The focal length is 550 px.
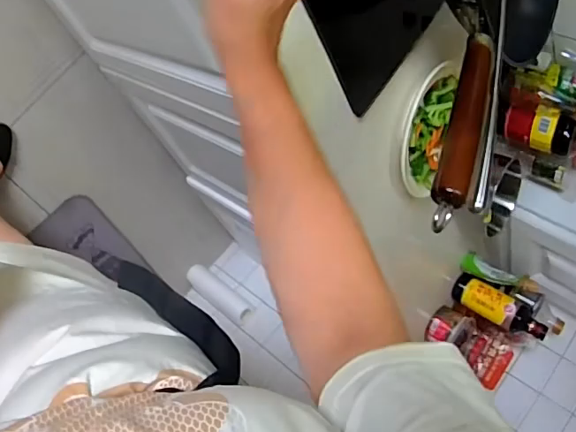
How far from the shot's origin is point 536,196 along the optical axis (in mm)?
975

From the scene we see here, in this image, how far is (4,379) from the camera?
0.395 m

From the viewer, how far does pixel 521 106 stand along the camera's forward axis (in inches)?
36.08

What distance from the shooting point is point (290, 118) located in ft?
1.258

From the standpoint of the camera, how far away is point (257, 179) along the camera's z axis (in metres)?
0.398

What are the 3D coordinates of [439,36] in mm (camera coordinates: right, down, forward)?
(221, -234, 707)

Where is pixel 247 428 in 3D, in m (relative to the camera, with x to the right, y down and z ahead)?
(-0.015, 0.109, 0.267)

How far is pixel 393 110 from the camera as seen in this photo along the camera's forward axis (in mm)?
716

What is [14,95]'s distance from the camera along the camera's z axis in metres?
1.025

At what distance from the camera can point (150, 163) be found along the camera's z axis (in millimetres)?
1317

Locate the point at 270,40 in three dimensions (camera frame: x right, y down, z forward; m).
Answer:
(-0.009, -0.124, 0.375)

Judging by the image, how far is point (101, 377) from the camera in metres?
0.355

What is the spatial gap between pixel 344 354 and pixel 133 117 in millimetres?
989
